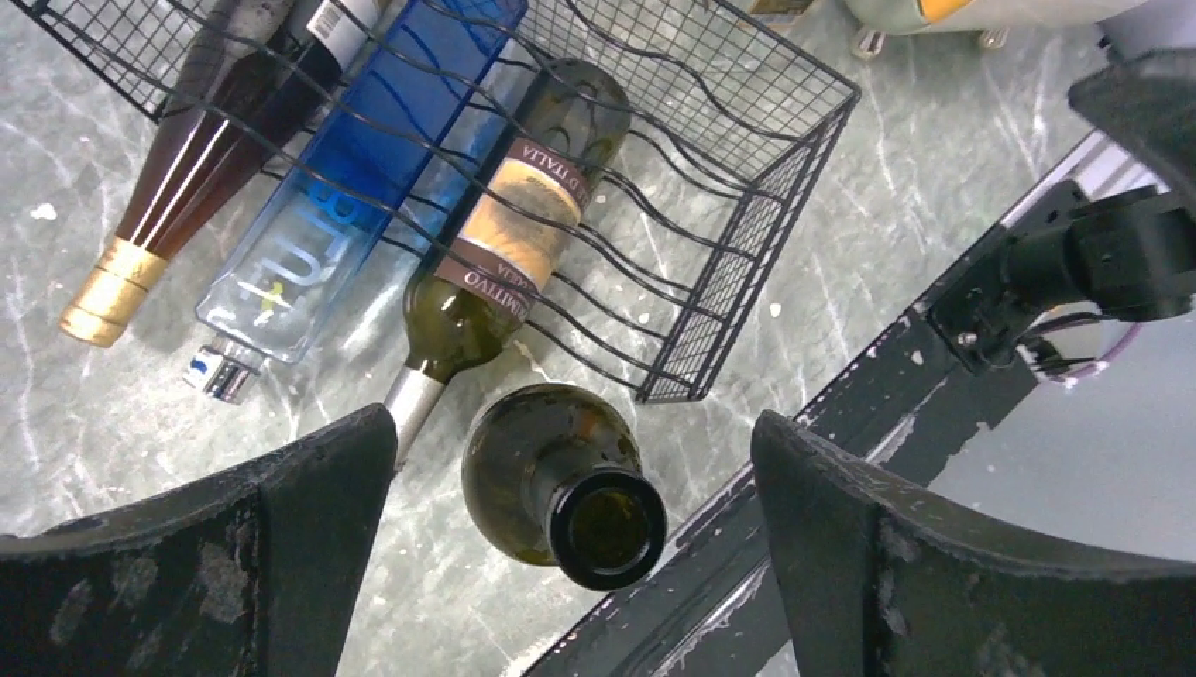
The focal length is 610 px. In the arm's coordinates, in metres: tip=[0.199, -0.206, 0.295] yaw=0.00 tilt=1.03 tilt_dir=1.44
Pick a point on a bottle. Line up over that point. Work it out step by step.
Bottle: pixel (562, 501)
Going straight down, the gripper lands at: (533, 416)
Offset right in the picture ≈ -0.002 m
Offset up in the picture ≈ -0.021 m
Picture right, in the arm's axes = (cos(yaw), sin(yaw)) = (cos(0.00), sin(0.00)) = (1.000, 0.000)
Picture up, in the arm's axes = (-sin(yaw), cos(yaw)) = (0.000, 1.000)
Move = offset right · picture right + offset up · picture up = -0.002 · (1.000, 0.000) + (-0.021) · (0.000, 1.000) = (-0.002, -0.021) m
Target = tip + move = (0.199, -0.206) + (-0.002, -0.021) = (0.197, -0.227) m
Distance to move = √((-0.002)² + (-0.021)²) = 0.021 m
Lined up before the move (within 0.02 m)? 0.021 ≥ 0.02, so no
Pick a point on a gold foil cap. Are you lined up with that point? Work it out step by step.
Gold foil cap: pixel (126, 274)
Going straight down, the gripper lands at: (533, 416)
Offset right in the picture ≈ -0.219 m
Offset up in the picture ≈ 0.078 m
Picture right, in the arm's axes = (cos(yaw), sin(yaw)) = (cos(0.00), sin(0.00)) = (1.000, 0.000)
Picture up, in the arm's axes = (-sin(yaw), cos(yaw)) = (0.000, 1.000)
Move = offset right · picture right + offset up · picture up = -0.219 · (1.000, 0.000) + 0.078 · (0.000, 1.000) = (-0.219, 0.078) m
Target = tip + move = (0.199, -0.206) + (-0.219, 0.078) = (-0.020, -0.128) m
Distance to move = √((-0.219)² + 0.078²) = 0.232 m
Lined up (within 0.02 m)? 0.232 ≥ 0.02, so no
